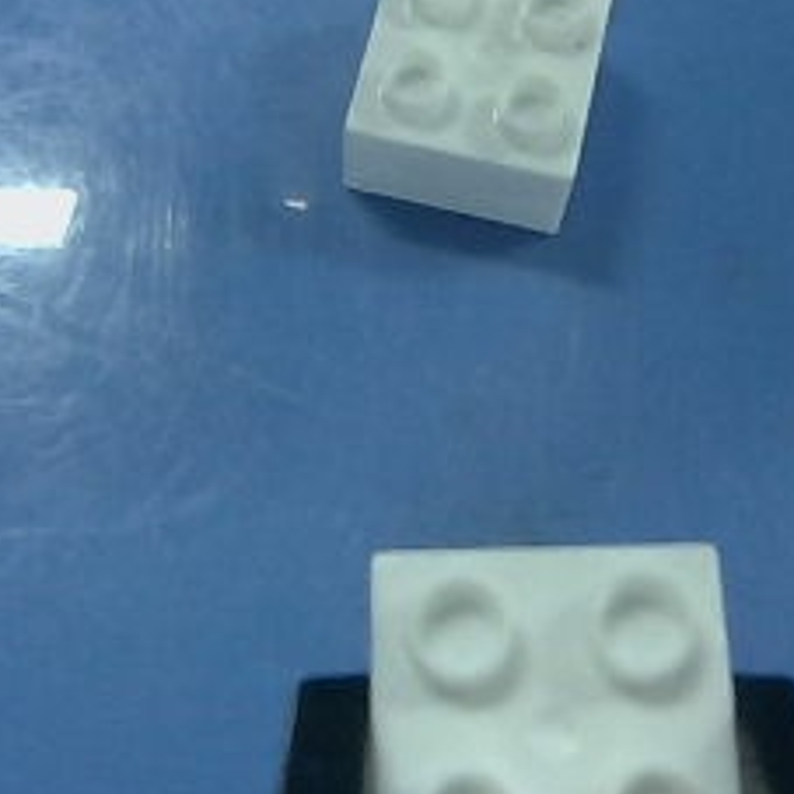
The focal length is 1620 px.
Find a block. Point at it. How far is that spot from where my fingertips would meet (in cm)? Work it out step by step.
Where the fingertips would meet: at (550, 790), depth ≈ 16.0 cm
Block: at (554, 732), depth ≈ 13.8 cm
Ahead = object depth - fingertip depth = 13.8 - 16.0 = -2.2 cm
Right of the fingertips ≈ -0.1 cm
Down from the fingertips ≈ -1.3 cm
Total distance = √(ahead² + right² + down²) = √((-2.2)² + (-0.1)² + (-1.3)²) = 2.6 cm
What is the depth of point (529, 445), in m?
0.22
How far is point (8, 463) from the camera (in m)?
0.21
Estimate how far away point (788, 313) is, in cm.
23.0
